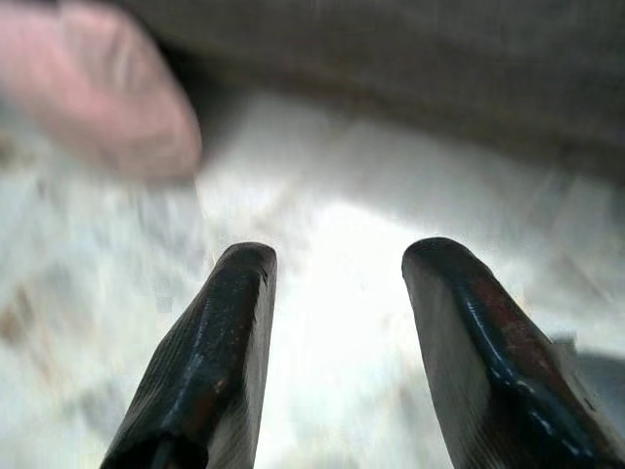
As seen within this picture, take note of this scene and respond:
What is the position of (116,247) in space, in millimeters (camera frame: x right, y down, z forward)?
(-396, 29, 789)

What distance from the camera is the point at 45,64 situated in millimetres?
540

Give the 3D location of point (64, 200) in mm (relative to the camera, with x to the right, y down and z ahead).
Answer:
(-524, -68, 826)

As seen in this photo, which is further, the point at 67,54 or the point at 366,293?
the point at 366,293

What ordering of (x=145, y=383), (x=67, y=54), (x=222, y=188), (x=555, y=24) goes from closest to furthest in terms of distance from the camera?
(x=145, y=383) → (x=555, y=24) → (x=67, y=54) → (x=222, y=188)

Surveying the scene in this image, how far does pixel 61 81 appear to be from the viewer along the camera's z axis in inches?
21.75

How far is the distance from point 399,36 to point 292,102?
1.405 feet

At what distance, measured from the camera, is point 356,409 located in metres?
0.616

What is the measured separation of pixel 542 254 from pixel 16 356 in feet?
3.276

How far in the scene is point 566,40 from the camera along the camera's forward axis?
1.017 ft

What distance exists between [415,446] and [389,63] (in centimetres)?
52.9

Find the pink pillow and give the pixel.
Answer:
[107,89]

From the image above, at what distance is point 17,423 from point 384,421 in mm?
722

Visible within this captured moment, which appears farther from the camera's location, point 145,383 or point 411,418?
point 411,418

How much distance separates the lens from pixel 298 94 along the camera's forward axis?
0.790 metres

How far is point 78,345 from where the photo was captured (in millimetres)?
777

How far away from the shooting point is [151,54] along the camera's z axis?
1.838 ft

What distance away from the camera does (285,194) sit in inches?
28.53
